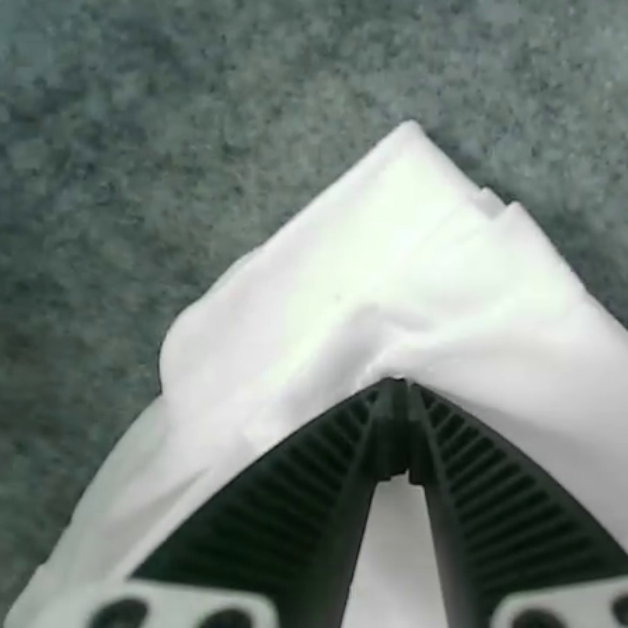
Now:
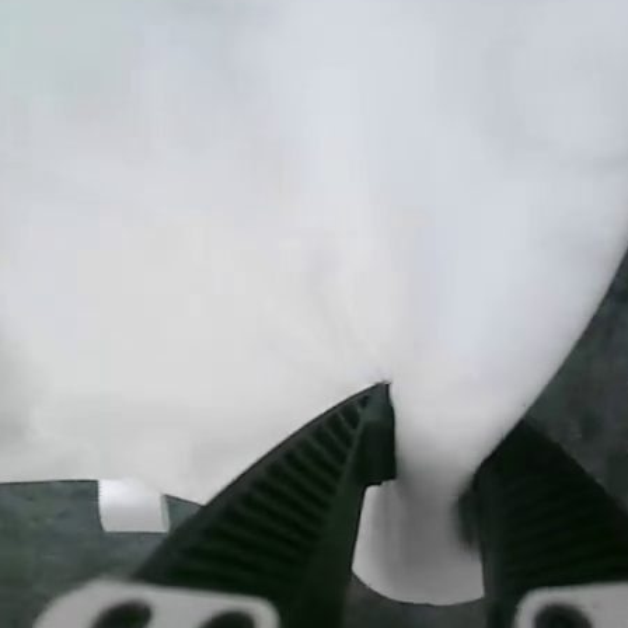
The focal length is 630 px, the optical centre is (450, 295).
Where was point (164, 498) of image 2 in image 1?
out of view
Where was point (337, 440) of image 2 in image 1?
on the gripper
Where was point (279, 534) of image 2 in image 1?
on the gripper
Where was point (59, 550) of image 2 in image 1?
out of view
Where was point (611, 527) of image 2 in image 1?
on the gripper
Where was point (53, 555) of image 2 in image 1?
out of view
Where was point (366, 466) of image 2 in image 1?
on the gripper
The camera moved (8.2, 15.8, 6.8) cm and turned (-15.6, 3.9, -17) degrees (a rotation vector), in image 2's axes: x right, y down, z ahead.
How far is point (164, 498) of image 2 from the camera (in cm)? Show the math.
Same point in image 1: out of view, so can't triangulate
Depth ≈ 17.7 cm
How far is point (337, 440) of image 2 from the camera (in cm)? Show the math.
Same point in image 1: it moves with the camera, so can't triangulate
Depth ≈ 10.8 cm
